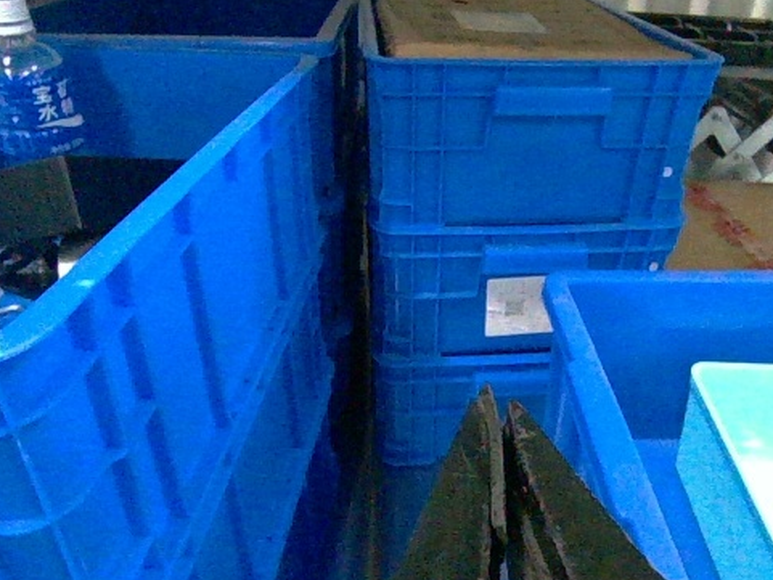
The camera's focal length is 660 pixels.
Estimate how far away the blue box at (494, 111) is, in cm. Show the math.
Real size ≈ 30.1 cm
Endpoints: (368, 111), (699, 111)
Size in pixels = 699 − 368 = 331 px
Depth = focal length × real size / size in pixels = 660 × 30.1 / 331 = 60.0 cm
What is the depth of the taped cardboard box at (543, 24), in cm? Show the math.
Real size ≈ 28.8 cm
Endpoints: (379, 19), (637, 27)
Size in pixels = √((637 − 379)² + (27 − 19)²) = 258 px
Depth = focal length × real size / size in pixels = 660 × 28.8 / 258 = 73.7 cm
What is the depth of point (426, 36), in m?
0.627
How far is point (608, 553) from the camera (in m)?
0.068
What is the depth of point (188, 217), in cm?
30.7
